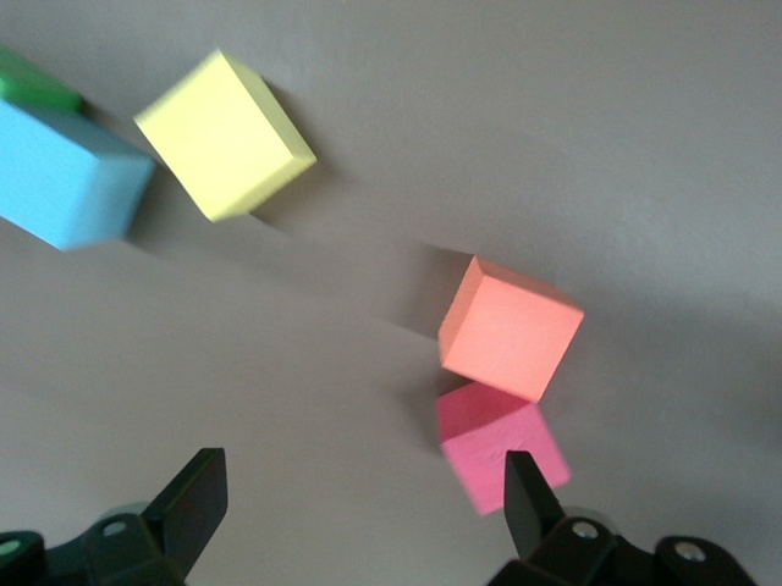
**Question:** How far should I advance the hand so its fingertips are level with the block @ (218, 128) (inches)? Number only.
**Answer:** 3.7

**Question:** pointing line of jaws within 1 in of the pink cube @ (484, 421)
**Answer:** No

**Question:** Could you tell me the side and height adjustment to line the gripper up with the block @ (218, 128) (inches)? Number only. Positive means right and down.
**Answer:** (-3.2, -5.6)

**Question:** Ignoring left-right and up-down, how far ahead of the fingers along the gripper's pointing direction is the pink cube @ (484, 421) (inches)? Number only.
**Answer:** 4.9

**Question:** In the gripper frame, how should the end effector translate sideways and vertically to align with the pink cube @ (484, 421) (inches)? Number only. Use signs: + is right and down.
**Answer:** (2.6, 1.0)

